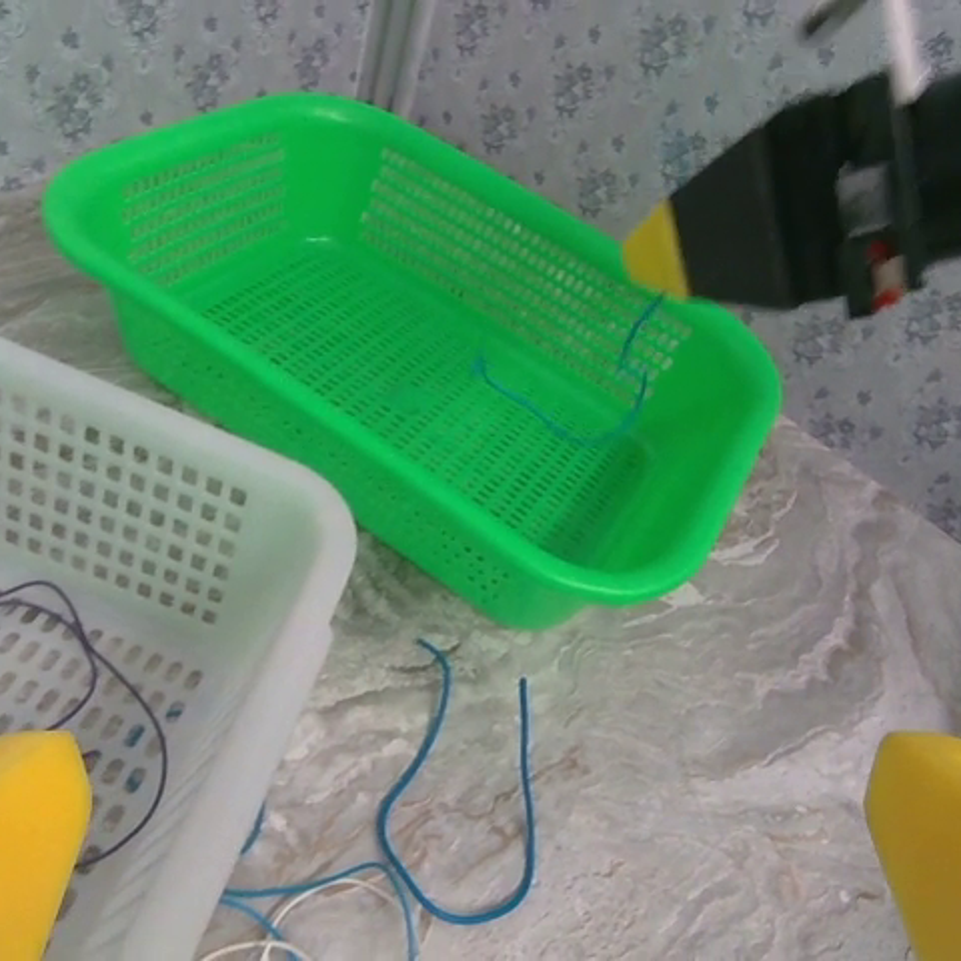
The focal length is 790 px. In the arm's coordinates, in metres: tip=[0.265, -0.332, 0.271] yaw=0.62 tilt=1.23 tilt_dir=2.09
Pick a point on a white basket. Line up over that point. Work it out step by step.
White basket: at (217, 503)
Going straight down, the gripper lands: below the picture
Gap right in the picture ≈ -0.061 m
Gap up in the picture ≈ 0.170 m
Picture right, in the arm's axes = (cos(yaw), sin(yaw)) = (cos(0.62), sin(0.62)) = (0.814, 0.581)
Picture up, in the arm's axes = (-sin(yaw), cos(yaw)) = (-0.581, 0.814)
Move = gap right · picture right + gap up · picture up = -0.061 · (0.814, 0.581) + 0.170 · (-0.581, 0.814) = (-0.148, 0.103) m
Target = tip + move = (0.265, -0.332) + (-0.148, 0.103) = (0.117, -0.229) m
Length of the move = √((-0.148)² + 0.103²) = 0.180 m
Lined up before the move (within 0.02 m)? 0.180 ≥ 0.02, so no
